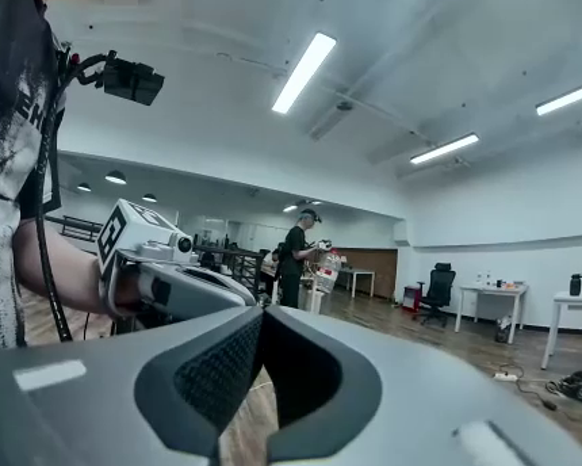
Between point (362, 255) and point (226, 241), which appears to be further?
point (362, 255)

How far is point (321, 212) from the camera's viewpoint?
5313mm

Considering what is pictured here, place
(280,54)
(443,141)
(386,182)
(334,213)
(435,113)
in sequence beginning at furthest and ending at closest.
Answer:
1. (334,213)
2. (386,182)
3. (443,141)
4. (435,113)
5. (280,54)

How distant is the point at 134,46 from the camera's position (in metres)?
1.638

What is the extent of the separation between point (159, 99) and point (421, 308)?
655.2 cm

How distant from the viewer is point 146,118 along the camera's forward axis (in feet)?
8.201

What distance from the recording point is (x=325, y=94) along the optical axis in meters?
2.663

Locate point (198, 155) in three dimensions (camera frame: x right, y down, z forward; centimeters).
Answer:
(-146.4, -122.9, 289.4)

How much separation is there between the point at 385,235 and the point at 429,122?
303.5 cm

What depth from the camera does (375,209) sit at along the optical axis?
4315mm

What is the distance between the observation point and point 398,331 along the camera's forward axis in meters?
2.921

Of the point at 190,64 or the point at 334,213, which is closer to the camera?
the point at 190,64

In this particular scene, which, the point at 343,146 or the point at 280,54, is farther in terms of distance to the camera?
the point at 343,146

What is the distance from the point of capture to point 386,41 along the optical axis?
1.692m

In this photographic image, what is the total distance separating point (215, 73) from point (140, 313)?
3398mm

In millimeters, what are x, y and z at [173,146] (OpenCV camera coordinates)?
(-1833, -1339, 2728)

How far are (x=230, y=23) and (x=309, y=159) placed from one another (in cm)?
253.9

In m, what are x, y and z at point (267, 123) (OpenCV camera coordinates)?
(-0.394, -1.946, 3.335)

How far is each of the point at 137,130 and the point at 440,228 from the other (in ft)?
19.646

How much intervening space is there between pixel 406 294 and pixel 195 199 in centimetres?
528.4

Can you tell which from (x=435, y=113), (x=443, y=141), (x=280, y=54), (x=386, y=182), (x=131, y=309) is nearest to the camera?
(x=131, y=309)

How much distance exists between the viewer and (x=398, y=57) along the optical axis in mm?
1800

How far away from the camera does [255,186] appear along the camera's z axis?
10.722 ft
